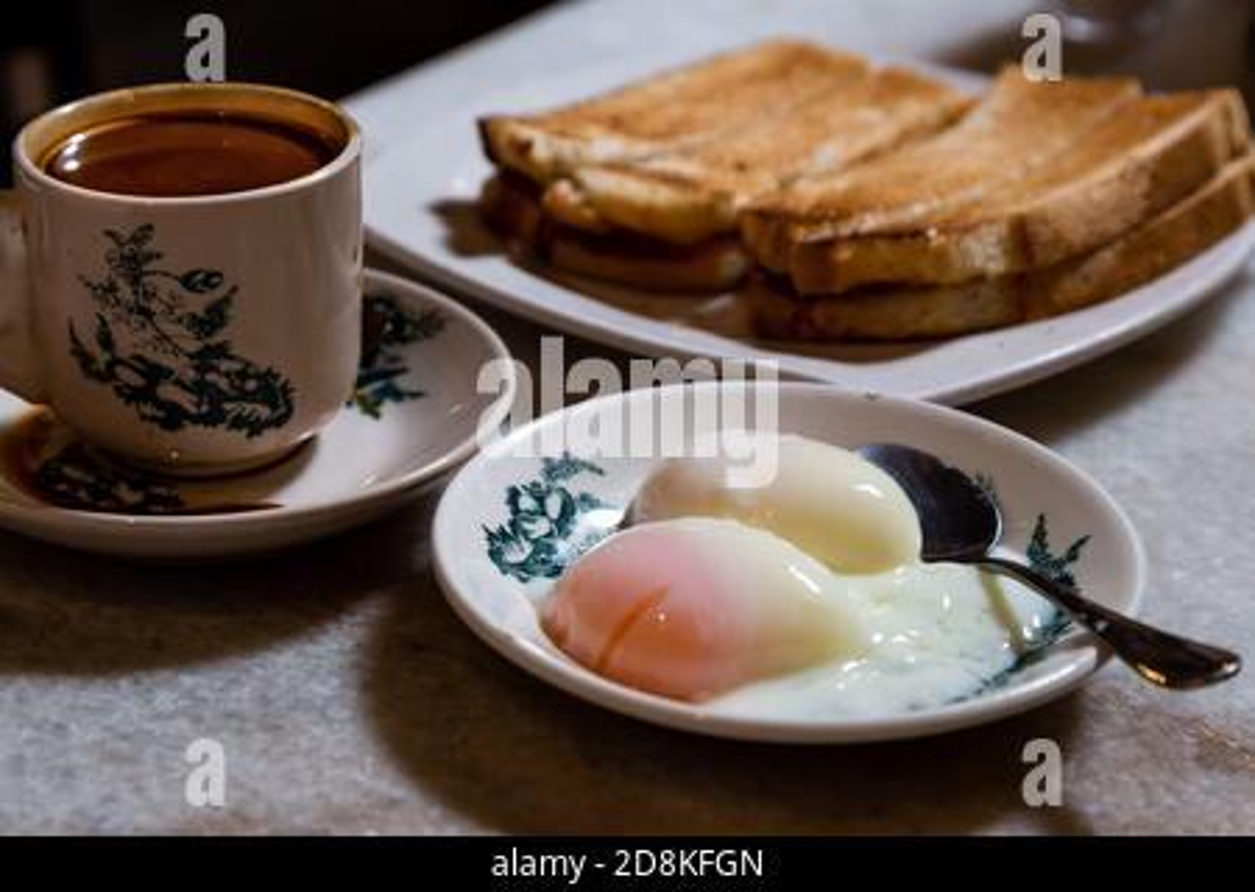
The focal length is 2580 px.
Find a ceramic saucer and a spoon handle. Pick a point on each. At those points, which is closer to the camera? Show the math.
Ceramic saucer: at (595, 494), depth ≈ 58.3 cm
Spoon handle: at (1130, 636), depth ≈ 51.1 cm
Comparison: 51.1 < 58.3
Answer: spoon handle
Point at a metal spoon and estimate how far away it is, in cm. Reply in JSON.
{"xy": [980, 531], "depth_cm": 56.0}
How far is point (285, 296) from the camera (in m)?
0.57
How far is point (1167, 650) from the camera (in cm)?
50.7
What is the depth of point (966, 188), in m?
0.72
